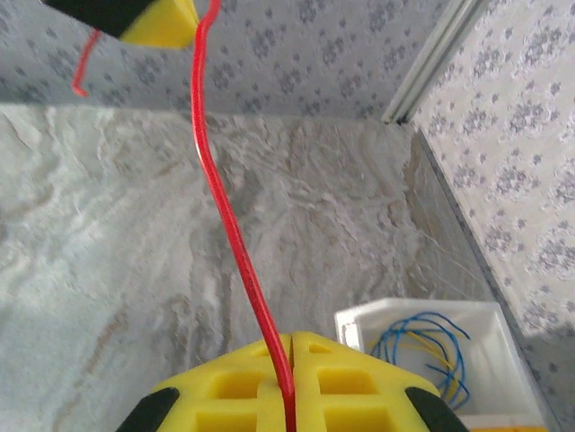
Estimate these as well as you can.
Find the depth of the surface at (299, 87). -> 0.626 meters
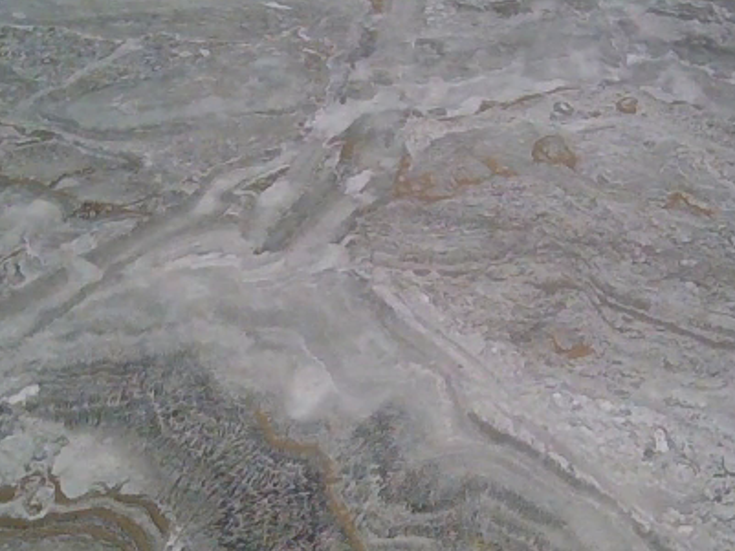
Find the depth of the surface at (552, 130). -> 0.232 meters
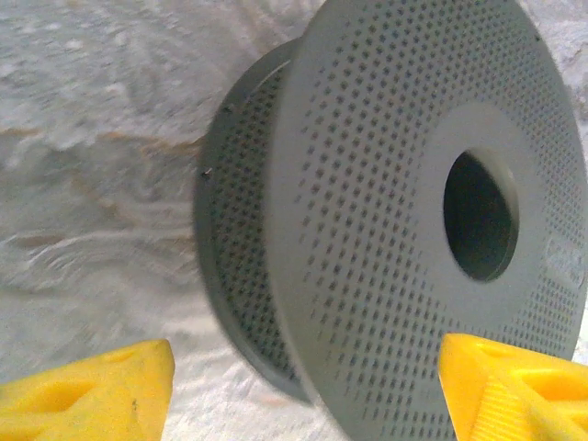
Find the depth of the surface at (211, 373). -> 0.148 meters
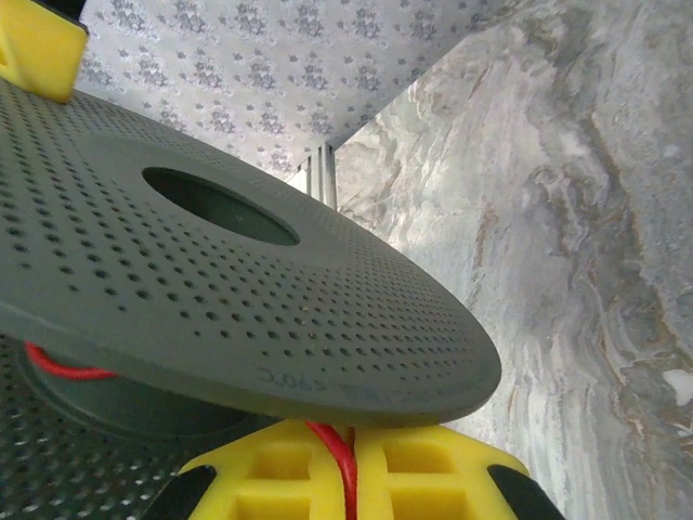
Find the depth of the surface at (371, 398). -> 0.073 meters
